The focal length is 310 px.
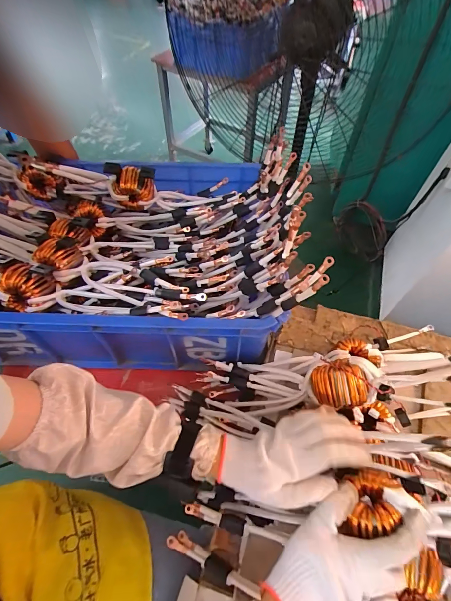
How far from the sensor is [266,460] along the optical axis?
355 mm

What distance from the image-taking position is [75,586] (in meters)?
0.407

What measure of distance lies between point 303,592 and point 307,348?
0.380 meters

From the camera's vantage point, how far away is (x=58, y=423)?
31.6cm

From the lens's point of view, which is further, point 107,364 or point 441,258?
point 441,258

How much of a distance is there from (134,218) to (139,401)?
45.9 cm

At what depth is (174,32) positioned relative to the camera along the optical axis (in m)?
1.291

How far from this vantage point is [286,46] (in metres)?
0.829

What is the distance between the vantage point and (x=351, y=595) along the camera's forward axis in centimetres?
30.6

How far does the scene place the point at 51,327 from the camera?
1.561 feet

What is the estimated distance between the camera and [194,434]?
37.9 cm

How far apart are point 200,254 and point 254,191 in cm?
18.0

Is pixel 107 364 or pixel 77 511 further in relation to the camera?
pixel 107 364

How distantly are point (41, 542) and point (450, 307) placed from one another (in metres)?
1.271

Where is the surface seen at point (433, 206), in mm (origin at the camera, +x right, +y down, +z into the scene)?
(809, -365, 1193)

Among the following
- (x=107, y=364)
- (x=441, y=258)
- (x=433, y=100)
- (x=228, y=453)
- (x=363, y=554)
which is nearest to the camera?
(x=363, y=554)

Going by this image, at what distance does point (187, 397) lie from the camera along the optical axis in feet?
1.753

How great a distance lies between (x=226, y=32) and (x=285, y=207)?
1.032 metres

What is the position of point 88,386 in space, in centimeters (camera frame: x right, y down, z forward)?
(-16.0, 10.1, 35.9)

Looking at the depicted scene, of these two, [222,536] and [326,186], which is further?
[326,186]

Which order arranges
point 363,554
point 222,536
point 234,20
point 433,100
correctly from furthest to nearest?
point 433,100 > point 234,20 > point 222,536 > point 363,554

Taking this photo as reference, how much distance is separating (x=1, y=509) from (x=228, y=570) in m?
0.323

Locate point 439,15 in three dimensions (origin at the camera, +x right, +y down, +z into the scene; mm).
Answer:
(797, -1063, 1144)
